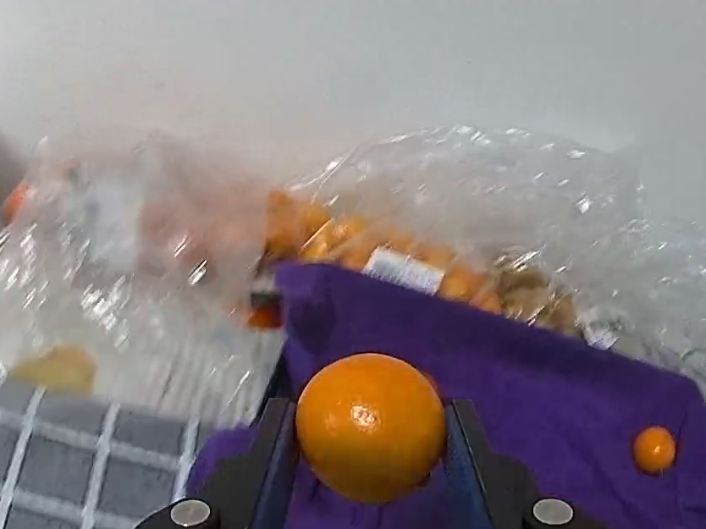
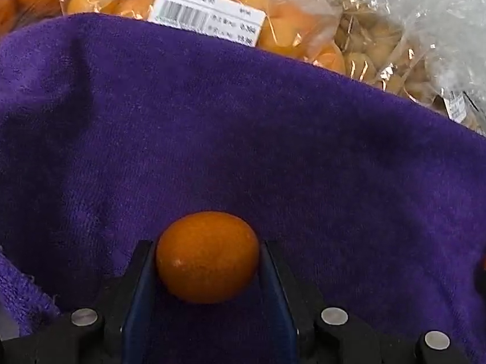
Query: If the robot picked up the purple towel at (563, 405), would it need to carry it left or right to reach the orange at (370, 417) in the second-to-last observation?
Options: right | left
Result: left
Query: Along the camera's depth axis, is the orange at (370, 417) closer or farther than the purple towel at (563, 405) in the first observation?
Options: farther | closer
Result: closer
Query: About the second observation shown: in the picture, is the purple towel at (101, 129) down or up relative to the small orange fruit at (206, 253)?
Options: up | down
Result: up
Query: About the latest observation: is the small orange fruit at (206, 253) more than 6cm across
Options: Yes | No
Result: No
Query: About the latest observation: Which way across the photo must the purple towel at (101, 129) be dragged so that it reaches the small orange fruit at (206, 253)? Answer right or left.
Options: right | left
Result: right
